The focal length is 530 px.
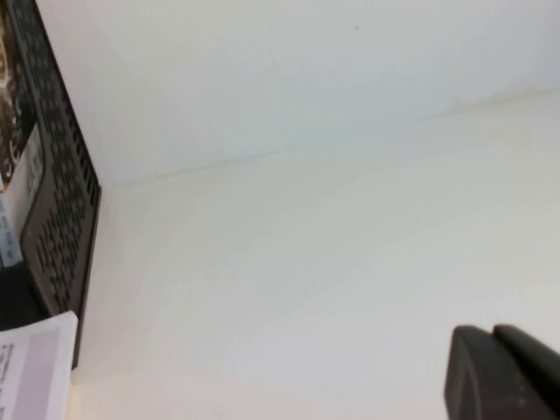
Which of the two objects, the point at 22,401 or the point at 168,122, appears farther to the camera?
the point at 168,122

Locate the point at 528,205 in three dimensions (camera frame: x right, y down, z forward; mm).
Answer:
(225, -15, 481)

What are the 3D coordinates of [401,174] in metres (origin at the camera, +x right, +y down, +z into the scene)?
(0.127, -0.049, 0.551)

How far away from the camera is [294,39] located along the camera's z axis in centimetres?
56.4

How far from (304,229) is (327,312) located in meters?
0.112

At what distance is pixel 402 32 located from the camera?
23.15 inches

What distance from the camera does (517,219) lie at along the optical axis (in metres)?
0.466

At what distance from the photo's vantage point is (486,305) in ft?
1.260

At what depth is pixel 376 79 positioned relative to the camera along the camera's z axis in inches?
23.96

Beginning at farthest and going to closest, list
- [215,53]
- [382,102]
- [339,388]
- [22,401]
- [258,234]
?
[382,102] > [215,53] > [258,234] > [339,388] > [22,401]

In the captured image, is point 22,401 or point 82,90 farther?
point 82,90

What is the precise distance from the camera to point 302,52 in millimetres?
573

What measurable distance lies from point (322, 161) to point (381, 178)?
0.253ft

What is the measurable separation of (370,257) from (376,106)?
251 millimetres

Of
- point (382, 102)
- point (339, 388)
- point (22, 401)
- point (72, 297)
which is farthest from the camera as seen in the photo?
point (382, 102)

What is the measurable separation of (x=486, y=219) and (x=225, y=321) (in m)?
0.247

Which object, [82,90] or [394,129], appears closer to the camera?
[82,90]

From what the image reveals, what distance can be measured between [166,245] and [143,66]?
190 mm

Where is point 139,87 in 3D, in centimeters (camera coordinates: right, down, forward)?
(-14.4, -14.0, 55.3)

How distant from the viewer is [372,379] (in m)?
0.341

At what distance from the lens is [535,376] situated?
9.3cm

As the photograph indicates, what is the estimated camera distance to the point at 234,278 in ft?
1.442

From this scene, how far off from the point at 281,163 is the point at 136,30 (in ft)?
0.664
